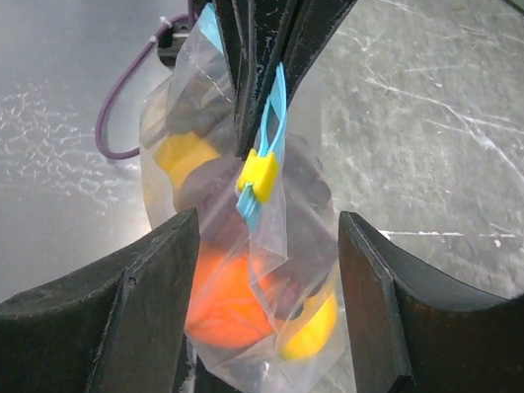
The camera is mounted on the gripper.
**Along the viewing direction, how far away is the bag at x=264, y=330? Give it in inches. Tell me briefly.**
Close to 10.0 inches.

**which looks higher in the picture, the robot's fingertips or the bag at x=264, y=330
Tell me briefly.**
In the picture, the robot's fingertips appear higher than the bag at x=264, y=330.

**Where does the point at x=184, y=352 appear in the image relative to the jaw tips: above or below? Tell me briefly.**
The point at x=184, y=352 appears below the jaw tips in the image.

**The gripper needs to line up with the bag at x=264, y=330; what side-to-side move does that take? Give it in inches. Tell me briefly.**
0.3 inches left.

